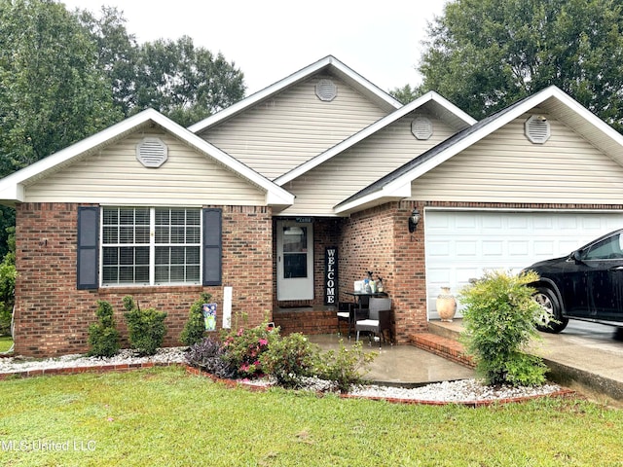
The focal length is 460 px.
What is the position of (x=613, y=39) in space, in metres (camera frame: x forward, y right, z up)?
(22.23, 14.58, 9.37)

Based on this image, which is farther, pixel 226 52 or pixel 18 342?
pixel 226 52

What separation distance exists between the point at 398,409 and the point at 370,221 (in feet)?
19.3

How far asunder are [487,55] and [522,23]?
2.61 metres

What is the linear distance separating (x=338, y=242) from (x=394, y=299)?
3.83m

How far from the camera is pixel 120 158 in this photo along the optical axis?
867cm

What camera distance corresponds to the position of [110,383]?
21.2 ft

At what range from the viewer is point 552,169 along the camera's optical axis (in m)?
9.99

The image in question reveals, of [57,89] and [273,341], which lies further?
[57,89]

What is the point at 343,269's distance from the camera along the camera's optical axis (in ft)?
40.9

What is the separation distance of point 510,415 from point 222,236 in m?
5.99

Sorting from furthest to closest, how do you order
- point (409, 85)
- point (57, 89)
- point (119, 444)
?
point (409, 85), point (57, 89), point (119, 444)

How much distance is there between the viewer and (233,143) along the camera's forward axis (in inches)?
506

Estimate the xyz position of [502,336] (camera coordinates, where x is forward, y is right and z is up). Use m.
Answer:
(5.69, 2.36, -1.27)

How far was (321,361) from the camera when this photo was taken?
6.21 m

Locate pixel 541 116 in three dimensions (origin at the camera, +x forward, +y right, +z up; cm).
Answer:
(990, 494, 252)

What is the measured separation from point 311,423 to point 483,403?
2093mm

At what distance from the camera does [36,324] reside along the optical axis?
8.23 m

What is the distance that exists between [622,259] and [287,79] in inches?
365

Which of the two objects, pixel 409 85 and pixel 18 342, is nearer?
pixel 18 342

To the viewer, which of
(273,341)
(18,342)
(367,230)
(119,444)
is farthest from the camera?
(367,230)

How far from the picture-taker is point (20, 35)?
21.7 m

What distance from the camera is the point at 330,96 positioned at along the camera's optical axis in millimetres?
13469
